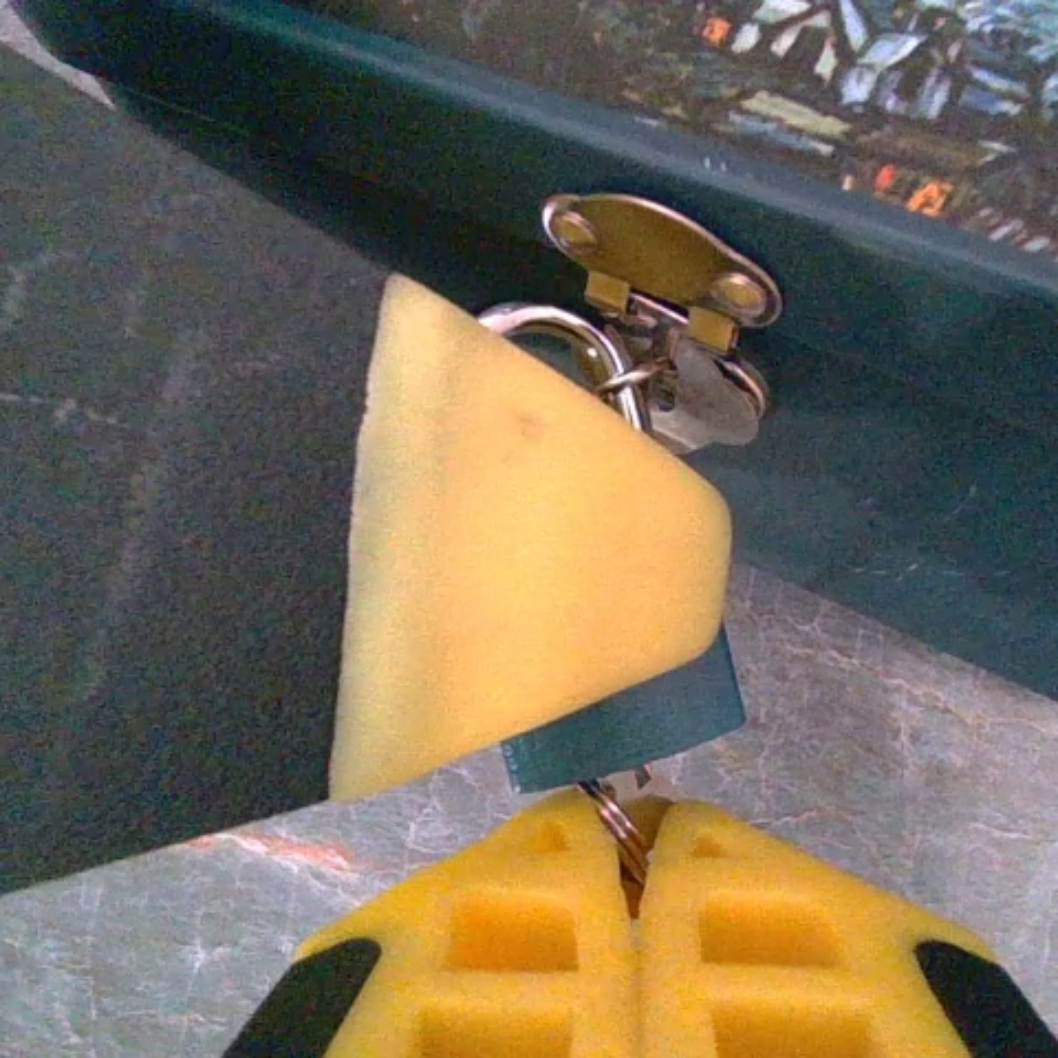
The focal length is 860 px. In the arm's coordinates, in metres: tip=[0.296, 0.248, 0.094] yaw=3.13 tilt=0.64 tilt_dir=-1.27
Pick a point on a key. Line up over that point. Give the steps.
Key: pixel (624, 812)
Going straight down, the gripper lands at: (733, 760)
Error right in the image ≈ -0.001 m
Error up in the image ≈ 0.005 m (as if seen from straight overhead; perspective puts the point's pixel below the landing spot)
Image right, in the arm's axes = (cos(yaw), sin(yaw)) = (cos(3.13), sin(3.13)) = (-1.000, 0.012)
Image up, in the arm's axes = (-sin(yaw), cos(yaw)) = (-0.012, -1.000)
Move = error right × image right + error up × image up = -0.001 × (-1.000, 0.012) + 0.005 × (-0.012, -1.000) = (0.001, -0.005) m
New position = tip + move = (0.296, 0.248) + (0.001, -0.005) = (0.297, 0.243) m
Length of the move = √(0.001² + (-0.005)²) = 0.005 m
Lined up already (within 0.02 m)? 0.005 < 0.02, so yes
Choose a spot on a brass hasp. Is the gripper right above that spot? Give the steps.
Brass hasp: pixel (657, 250)
Going straight down, the gripper lands at: (733, 760)
Error right in the image ≈ 0.005 m (as if seen from straight overhead; perspective puts the point's pixel left of the landing spot)
Error up in the image ≈ 0.057 m
Image right, in the arm's axes = (cos(yaw), sin(yaw)) = (cos(3.13), sin(3.13)) = (-1.000, 0.012)
Image up, in the arm's axes = (-sin(yaw), cos(yaw)) = (-0.012, -1.000)
Move = error right × image right + error up × image up = 0.005 × (-1.000, 0.012) + 0.057 × (-0.012, -1.000) = (-0.006, -0.057) m
New position = tip + move = (0.296, 0.248) + (-0.006, -0.057) = (0.290, 0.191) m
Length of the move = √((-0.006)² + (-0.057)²) = 0.057 m
Lined up (within 0.02 m)? 0.057 ≥ 0.02, so no
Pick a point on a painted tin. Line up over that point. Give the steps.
Painted tin: pixel (988, 422)
Going straight down, the gripper lands at: (733, 760)
Error right in the image ≈ 0.036 m
Error up in the image ≈ 0.042 m
Image right, in the arm's axes = (cos(yaw), sin(yaw)) = (cos(3.13), sin(3.13)) = (-1.000, 0.012)
Image up, in the arm's axes = (-sin(yaw), cos(yaw)) = (-0.012, -1.000)
Move = error right × image right + error up × image up = 0.036 × (-1.000, 0.012) + 0.042 × (-0.012, -1.000) = (-0.037, -0.042) m
New position = tip + move = (0.296, 0.248) + (-0.037, -0.042) = (0.259, 0.206) m
Length of the move = √((-0.037)² + (-0.042)²) = 0.056 m
Lined up already (within 0.02 m)? 0.056 ≥ 0.02, so no
